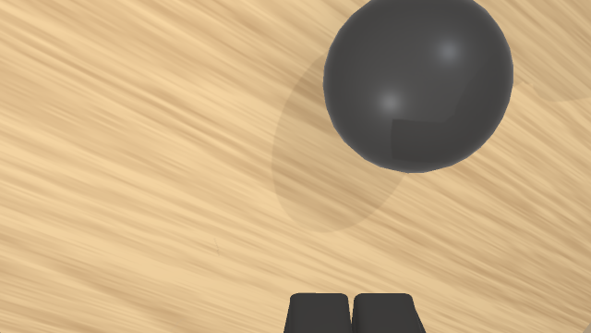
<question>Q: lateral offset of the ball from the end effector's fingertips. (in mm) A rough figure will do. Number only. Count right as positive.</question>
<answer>21</answer>
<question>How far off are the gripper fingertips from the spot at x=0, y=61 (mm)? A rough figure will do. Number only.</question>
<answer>130</answer>
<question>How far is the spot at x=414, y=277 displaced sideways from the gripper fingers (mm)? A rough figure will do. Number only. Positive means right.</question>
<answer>43</answer>
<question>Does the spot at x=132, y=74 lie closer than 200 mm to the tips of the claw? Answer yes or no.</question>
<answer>Yes</answer>
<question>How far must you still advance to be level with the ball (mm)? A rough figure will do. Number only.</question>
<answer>54</answer>
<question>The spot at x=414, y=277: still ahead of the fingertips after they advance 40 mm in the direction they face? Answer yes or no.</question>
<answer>Yes</answer>
